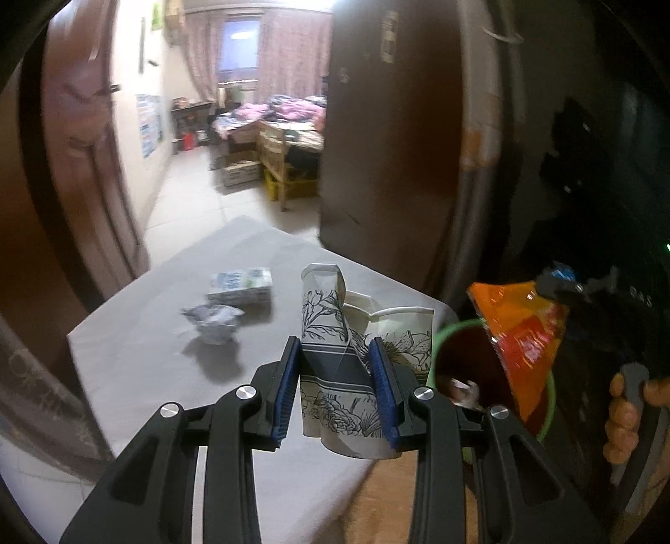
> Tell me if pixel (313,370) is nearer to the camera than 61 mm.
no
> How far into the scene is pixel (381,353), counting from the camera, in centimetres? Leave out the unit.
10
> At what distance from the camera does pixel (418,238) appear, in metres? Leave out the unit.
0.55
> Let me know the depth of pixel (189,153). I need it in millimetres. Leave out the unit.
2956
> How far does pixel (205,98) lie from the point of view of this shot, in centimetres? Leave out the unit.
290
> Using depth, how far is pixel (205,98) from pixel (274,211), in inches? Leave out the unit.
128
